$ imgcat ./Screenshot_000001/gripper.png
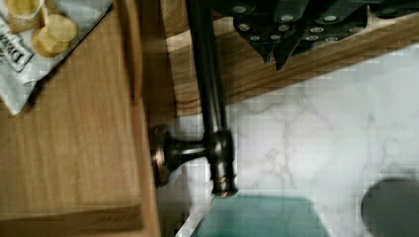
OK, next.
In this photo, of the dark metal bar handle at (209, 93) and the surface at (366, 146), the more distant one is the surface at (366, 146).
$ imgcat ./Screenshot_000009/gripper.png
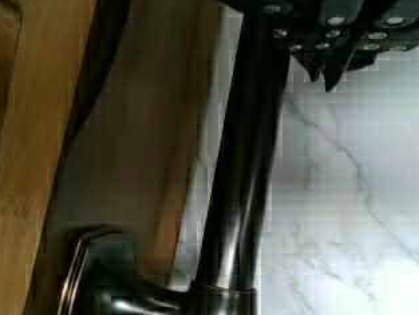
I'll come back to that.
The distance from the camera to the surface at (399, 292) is 0.196 m.
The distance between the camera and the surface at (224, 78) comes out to 0.219 m.
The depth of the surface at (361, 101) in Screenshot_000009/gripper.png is 0.212 m.
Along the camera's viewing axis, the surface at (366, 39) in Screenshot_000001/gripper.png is 0.309 m out.
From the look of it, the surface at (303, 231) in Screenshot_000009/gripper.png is 0.210 m from the camera.
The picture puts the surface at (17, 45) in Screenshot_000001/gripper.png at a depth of 0.306 m.
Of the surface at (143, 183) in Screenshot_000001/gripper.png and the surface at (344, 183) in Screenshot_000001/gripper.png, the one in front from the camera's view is the surface at (143, 183) in Screenshot_000001/gripper.png.
